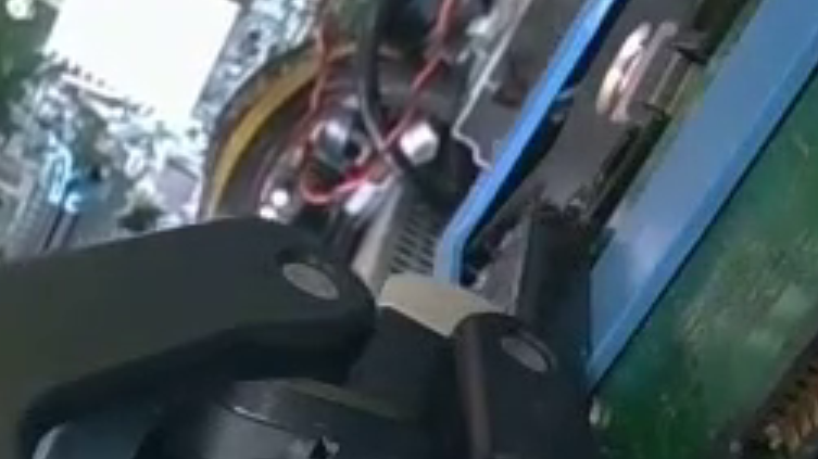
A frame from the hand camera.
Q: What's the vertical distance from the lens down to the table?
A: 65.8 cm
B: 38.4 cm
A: B
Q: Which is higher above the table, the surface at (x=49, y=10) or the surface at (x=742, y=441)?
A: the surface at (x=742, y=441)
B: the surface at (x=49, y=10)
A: A
